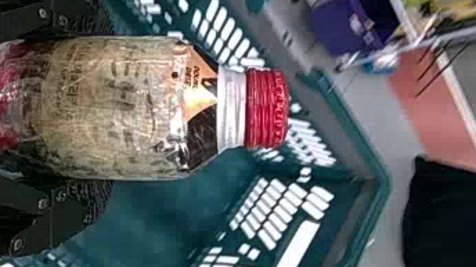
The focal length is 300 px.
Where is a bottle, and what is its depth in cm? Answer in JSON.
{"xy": [122, 108], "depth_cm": 12.6}
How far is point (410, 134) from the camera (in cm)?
265.2
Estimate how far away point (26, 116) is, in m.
0.130
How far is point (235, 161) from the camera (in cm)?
52.8
